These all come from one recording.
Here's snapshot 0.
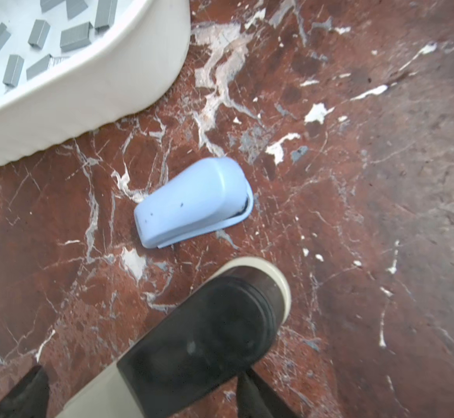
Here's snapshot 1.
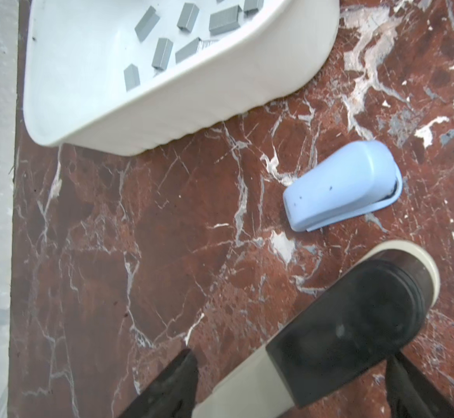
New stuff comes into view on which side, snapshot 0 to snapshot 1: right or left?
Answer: left
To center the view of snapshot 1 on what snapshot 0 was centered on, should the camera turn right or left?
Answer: right
